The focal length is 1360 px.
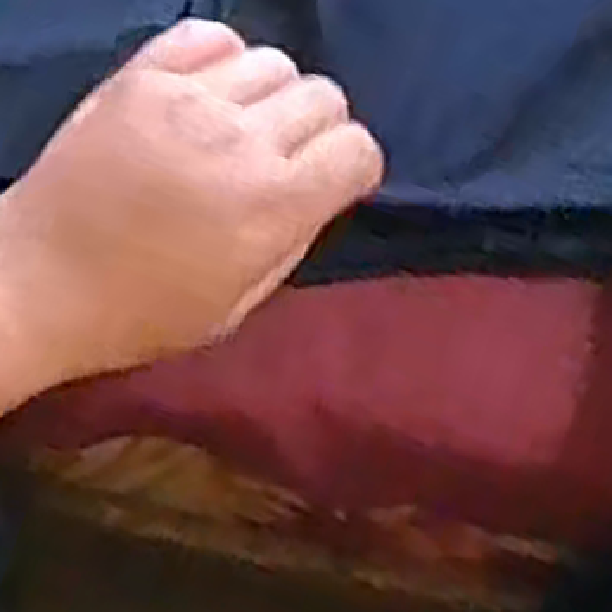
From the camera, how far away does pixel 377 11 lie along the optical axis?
491 mm

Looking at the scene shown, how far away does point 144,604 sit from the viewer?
0.851 metres

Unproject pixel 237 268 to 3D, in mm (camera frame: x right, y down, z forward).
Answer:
(-21, -12, 416)

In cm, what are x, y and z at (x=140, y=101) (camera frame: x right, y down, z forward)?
(-5.2, -6.4, 42.0)

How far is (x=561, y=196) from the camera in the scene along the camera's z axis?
18.32 inches

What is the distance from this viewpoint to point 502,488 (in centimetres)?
51.1

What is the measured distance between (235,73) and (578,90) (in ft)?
0.416

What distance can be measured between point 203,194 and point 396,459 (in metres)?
0.161

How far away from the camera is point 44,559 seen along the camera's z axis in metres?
0.841

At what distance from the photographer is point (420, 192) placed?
0.462m

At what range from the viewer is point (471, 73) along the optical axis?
481mm

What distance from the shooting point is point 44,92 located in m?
0.489

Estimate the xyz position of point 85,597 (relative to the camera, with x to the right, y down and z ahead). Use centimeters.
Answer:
(-13.5, 17.7, 85.2)

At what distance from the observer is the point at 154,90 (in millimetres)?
423
